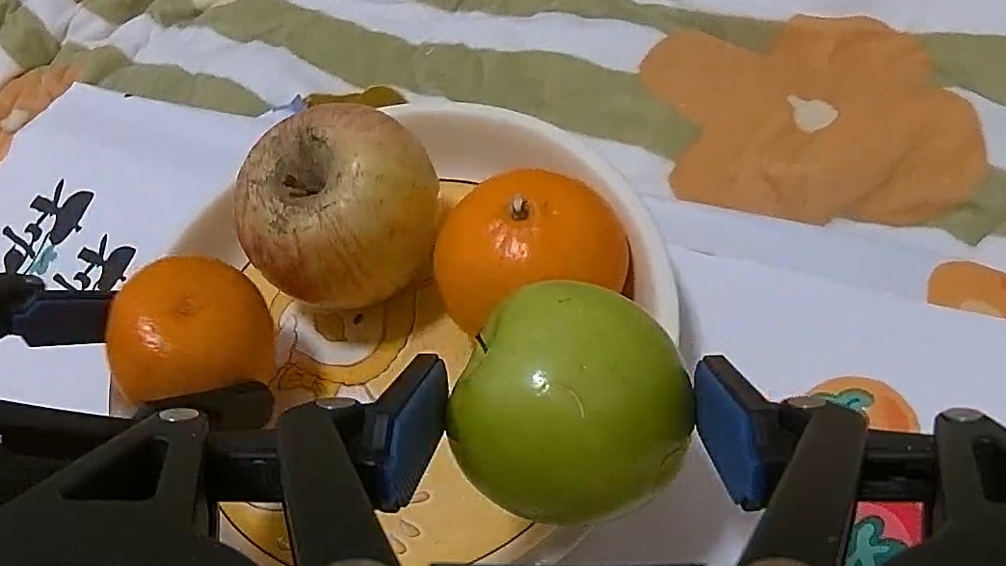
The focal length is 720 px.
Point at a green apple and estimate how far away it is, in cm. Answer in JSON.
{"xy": [572, 399], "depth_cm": 12.0}
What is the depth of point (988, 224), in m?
0.448
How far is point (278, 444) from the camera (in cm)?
8.6
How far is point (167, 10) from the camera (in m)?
0.830
